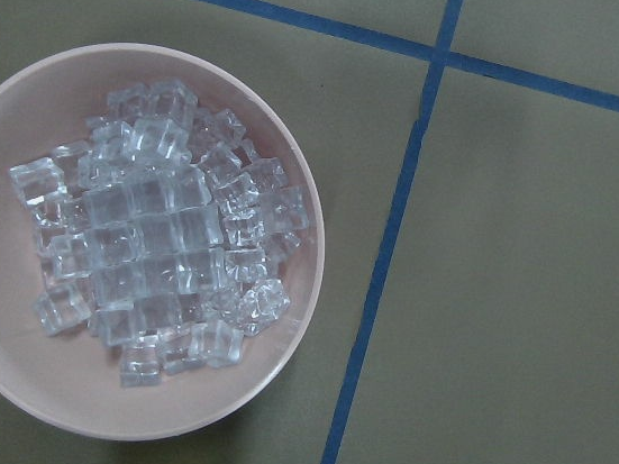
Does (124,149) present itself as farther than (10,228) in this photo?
No

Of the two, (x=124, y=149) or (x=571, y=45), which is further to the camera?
(x=571, y=45)

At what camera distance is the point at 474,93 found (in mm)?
344

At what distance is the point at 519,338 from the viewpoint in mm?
356

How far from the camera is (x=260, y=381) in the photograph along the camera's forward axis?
27.1 cm

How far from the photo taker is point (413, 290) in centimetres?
35.6

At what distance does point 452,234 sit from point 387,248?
46mm

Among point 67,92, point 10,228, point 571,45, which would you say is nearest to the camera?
point 67,92

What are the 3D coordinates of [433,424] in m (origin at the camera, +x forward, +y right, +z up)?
(0.363, 0.086, -0.134)

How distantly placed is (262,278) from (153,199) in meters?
0.077

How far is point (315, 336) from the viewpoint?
1.188 feet

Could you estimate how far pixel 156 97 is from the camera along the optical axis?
0.294m

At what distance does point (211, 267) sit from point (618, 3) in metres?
0.316

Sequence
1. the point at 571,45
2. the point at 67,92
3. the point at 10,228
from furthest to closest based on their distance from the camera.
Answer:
the point at 571,45 → the point at 10,228 → the point at 67,92

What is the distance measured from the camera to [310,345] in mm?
363

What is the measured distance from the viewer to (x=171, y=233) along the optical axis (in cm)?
29.8

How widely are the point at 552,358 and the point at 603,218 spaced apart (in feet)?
0.337

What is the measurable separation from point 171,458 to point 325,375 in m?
0.124

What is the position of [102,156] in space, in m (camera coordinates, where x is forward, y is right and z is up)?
(0.297, -0.117, 0.043)

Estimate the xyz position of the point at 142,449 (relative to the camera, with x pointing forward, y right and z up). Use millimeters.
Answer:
(373, -117, -153)

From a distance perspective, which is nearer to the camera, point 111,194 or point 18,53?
point 111,194

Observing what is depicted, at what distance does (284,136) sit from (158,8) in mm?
165

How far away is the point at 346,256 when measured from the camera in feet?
1.169
